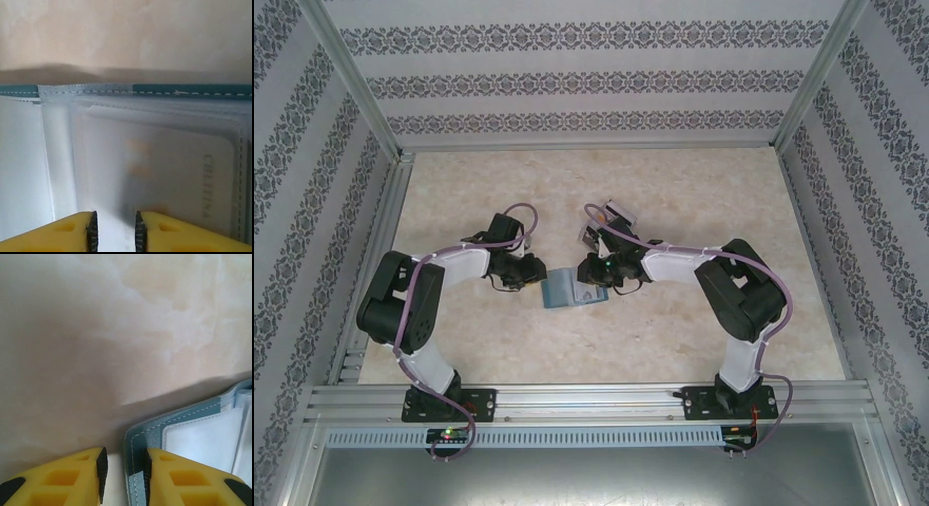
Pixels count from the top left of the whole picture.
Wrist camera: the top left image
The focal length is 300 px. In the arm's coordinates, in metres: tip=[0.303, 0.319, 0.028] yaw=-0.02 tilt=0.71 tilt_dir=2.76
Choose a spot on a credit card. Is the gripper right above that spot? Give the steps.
Credit card: at (178, 178)
Where the gripper would land: (140, 210)
Error right in the image: about 0.013 m
Error up in the image: about 0.015 m
Image right, in the arm's axes = (cos(yaw), sin(yaw)) = (cos(-0.02), sin(-0.02)) = (1.000, -0.020)
Image up, in the arm's axes = (-sin(yaw), cos(yaw)) = (0.020, 1.000)
Move = error right * image right + error up * image up = 0.013 * (1.000, -0.020) + 0.015 * (0.020, 1.000) = (0.013, 0.015) m
Goal = tip + move = (0.303, 0.319) + (0.013, 0.015) = (0.316, 0.334) m
Distance to move = sqrt(0.013^2 + 0.015^2) = 0.01985 m
Lined up (within 0.02 m)? 0.01985 < 0.02, so yes
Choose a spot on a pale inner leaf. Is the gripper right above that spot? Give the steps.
Pale inner leaf: at (108, 193)
Where the gripper would land: (140, 210)
Error right in the image: about -0.015 m
Error up in the image: about 0.001 m
Image right, in the arm's axes = (cos(yaw), sin(yaw)) = (cos(-0.02), sin(-0.02)) = (1.000, -0.020)
Image up, in the arm's axes = (-sin(yaw), cos(yaw)) = (0.020, 1.000)
Move = error right * image right + error up * image up = -0.015 * (1.000, -0.020) + 0.001 * (0.020, 1.000) = (-0.015, 0.001) m
Goal = tip + move = (0.303, 0.319) + (-0.015, 0.001) = (0.288, 0.320) m
Distance to move = sqrt((-0.015)^2 + 0.001^2) = 0.015 m
Lined up (within 0.02 m)? 0.015 < 0.02, so yes
